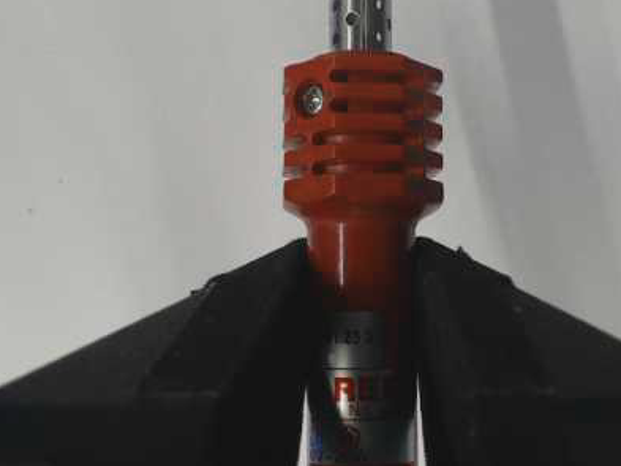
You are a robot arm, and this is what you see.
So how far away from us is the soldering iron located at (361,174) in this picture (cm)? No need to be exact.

14 centimetres.

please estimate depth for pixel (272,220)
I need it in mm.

218 millimetres.

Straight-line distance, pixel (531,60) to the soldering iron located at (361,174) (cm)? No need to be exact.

8 centimetres.

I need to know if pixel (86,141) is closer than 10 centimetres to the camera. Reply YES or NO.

NO.

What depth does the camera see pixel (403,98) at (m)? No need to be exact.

0.15 metres.

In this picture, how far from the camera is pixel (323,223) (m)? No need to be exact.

0.15 metres.

